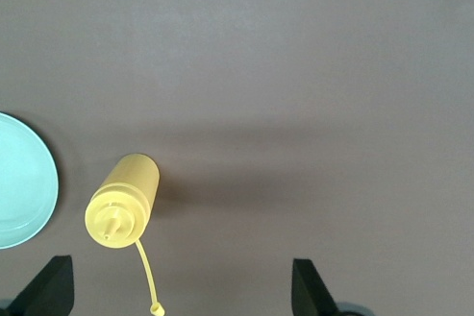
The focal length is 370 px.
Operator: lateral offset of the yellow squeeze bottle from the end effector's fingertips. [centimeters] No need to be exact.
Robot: My estimate is 8 centimeters to the left.
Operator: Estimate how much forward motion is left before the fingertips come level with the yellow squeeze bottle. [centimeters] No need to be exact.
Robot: About 20 centimeters, forward only.
